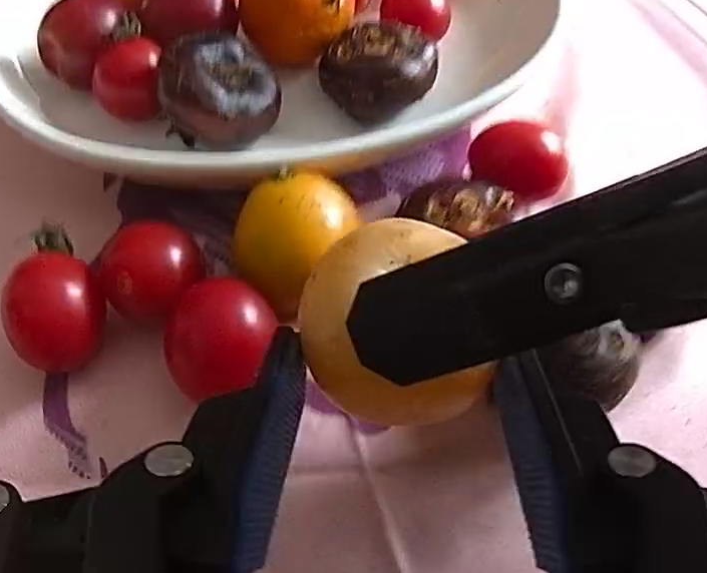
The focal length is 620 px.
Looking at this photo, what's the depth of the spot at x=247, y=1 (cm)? Around 21 cm.
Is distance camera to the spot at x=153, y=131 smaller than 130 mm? Nope.
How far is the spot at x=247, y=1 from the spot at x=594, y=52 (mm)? Around 163 mm.
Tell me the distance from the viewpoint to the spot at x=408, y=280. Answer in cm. Around 10 cm.
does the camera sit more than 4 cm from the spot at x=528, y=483 Yep.
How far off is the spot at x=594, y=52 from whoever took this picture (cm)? Around 26 cm.
